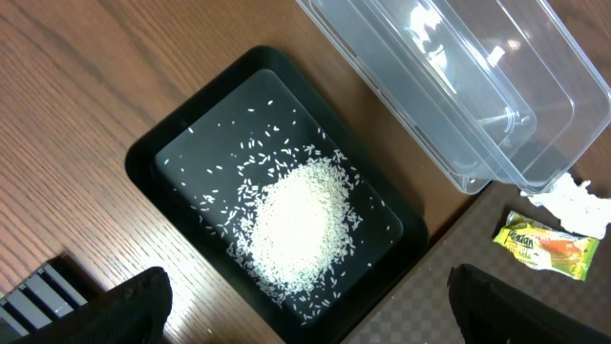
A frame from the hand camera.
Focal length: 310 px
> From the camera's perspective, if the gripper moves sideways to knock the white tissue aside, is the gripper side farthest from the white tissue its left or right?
Left.
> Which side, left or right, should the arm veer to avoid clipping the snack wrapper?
Left.
